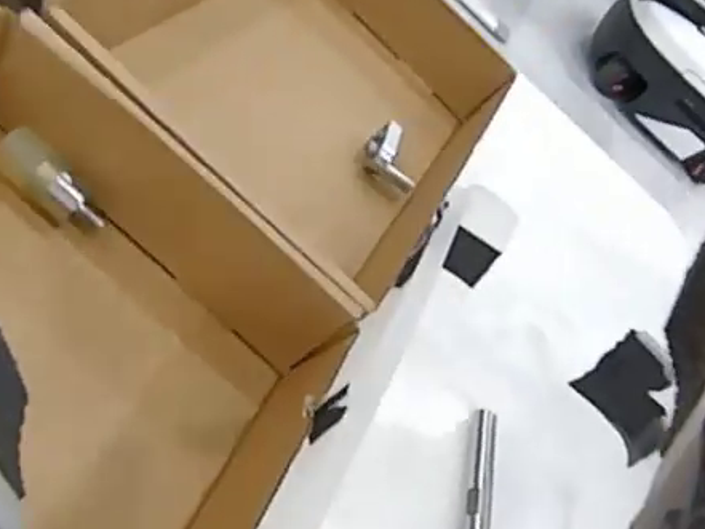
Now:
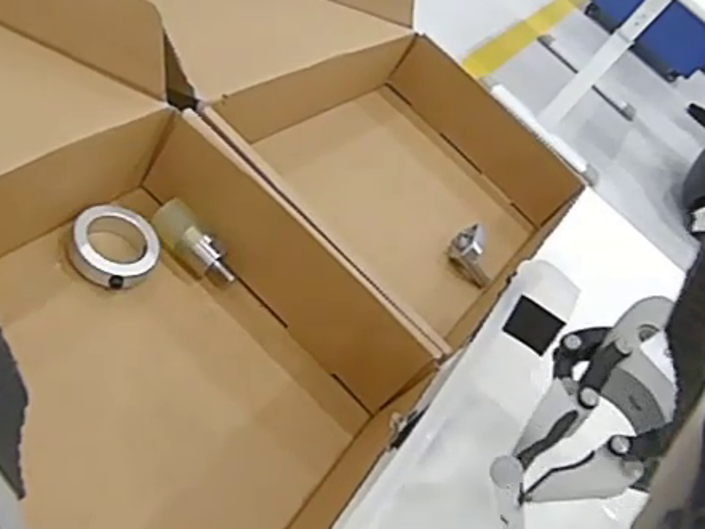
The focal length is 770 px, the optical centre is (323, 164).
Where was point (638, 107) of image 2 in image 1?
out of view
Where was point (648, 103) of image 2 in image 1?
out of view
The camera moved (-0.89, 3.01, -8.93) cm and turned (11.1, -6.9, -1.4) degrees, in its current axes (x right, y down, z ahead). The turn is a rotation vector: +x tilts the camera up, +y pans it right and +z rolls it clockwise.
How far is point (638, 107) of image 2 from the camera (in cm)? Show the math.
Same point in image 1: out of view, so can't triangulate
Depth: about 310.4 cm
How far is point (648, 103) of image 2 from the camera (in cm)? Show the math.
Same point in image 1: out of view, so can't triangulate
Depth: about 318.9 cm
